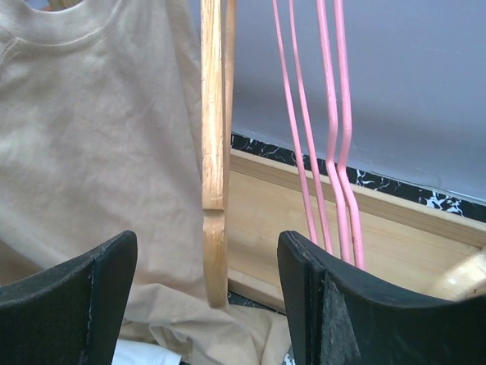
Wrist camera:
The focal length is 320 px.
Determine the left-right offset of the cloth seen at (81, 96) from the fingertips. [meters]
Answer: Estimate: 0.106 meters to the left.
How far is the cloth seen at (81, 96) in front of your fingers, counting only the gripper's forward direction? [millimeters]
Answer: 150 millimeters or so.
